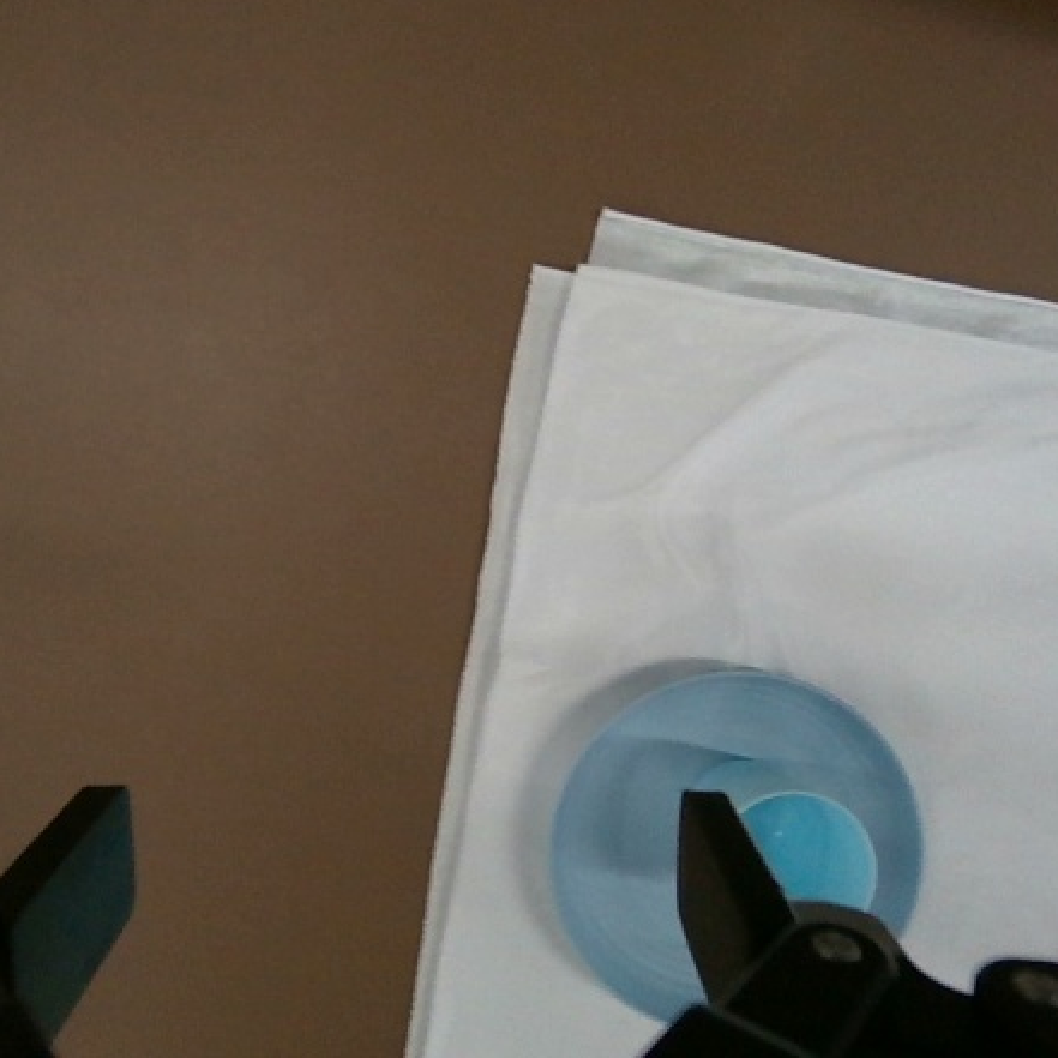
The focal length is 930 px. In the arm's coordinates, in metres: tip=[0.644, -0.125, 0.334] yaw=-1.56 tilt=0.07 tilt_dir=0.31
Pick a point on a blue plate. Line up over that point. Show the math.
Blue plate: pixel (687, 728)
Spot straight below the gripper: (458, 596)
Gap right in the image ~ 0.119 m
Gap up in the image ~ -0.070 m
Image right, in the arm's axes = (cos(yaw), sin(yaw)) = (cos(-1.56), sin(-1.56)) = (0.011, -1.000)
Image up, in the arm's axes = (-sin(yaw), cos(yaw)) = (1.000, 0.011)
Move = gap right * image right + gap up * image up = 0.119 * (0.011, -1.000) + (-0.070) * (1.000, 0.011) = (-0.069, -0.120) m
New position = tip + move = (0.644, -0.125) + (-0.069, -0.120) = (0.575, -0.245) m
Length of the move = sqrt((-0.069)**2 + (-0.120)**2) = 0.138 m
Lined up to begin with (within 0.02 m)? 0.138 >= 0.02, so no
